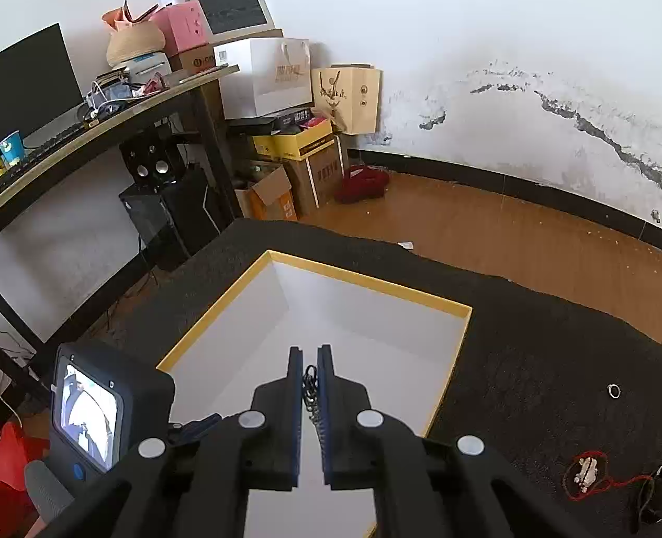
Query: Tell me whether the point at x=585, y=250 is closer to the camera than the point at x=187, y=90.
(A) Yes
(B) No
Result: B
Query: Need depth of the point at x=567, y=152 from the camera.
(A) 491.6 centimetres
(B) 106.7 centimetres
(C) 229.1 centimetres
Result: B
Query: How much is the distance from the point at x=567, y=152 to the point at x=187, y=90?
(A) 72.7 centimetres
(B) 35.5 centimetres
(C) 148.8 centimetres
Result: C
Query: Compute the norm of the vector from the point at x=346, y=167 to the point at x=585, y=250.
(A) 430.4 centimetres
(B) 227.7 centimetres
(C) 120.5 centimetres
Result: C
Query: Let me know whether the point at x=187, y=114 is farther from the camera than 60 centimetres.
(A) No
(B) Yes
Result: B
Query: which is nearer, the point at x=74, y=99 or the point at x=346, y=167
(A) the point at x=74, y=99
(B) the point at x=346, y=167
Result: A
